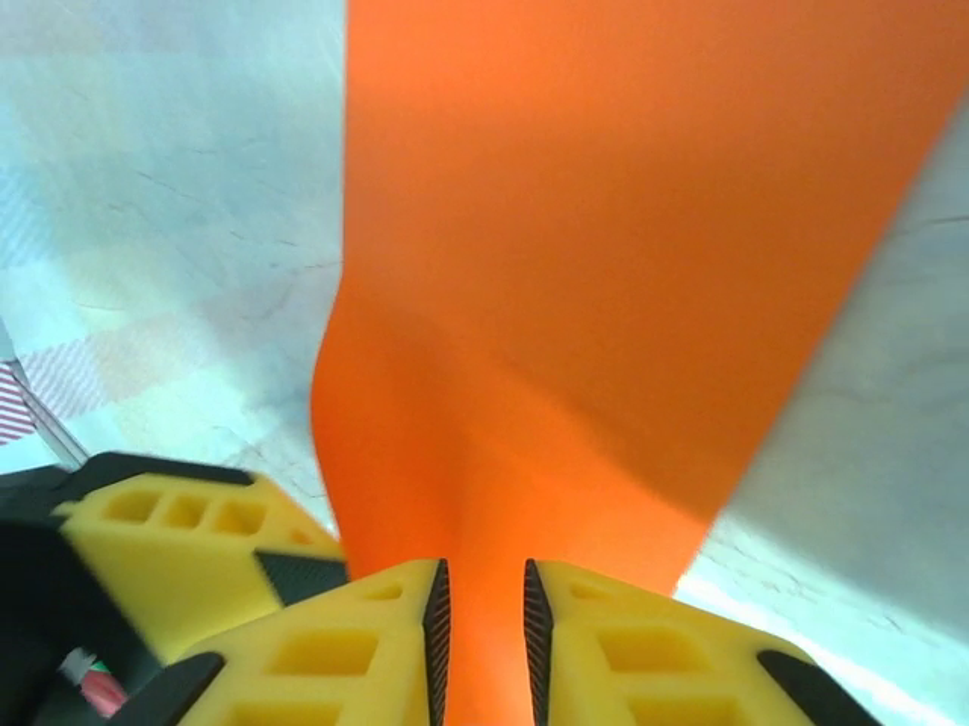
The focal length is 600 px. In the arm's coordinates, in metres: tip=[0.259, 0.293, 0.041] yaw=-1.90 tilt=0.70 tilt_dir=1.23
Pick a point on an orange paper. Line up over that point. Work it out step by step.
Orange paper: at (606, 257)
Where the gripper would land: (595, 488)
Error right in the image ≈ -0.001 m
Error up in the image ≈ 0.046 m
Image right, in the arm's axes = (cos(yaw), sin(yaw)) = (cos(-1.90), sin(-1.90)) = (-0.323, -0.946)
Image up, in the arm's axes = (-sin(yaw), cos(yaw)) = (0.946, -0.323)
Move = error right * image right + error up * image up = -0.001 * (-0.323, -0.946) + 0.046 * (0.946, -0.323) = (0.044, -0.014) m
New position = tip + move = (0.259, 0.293) + (0.044, -0.014) = (0.303, 0.279) m
Length of the move = sqrt(0.044^2 + (-0.014)^2) = 0.046 m
Lined up before moving (within 0.02 m)? 0.046 >= 0.02, so no
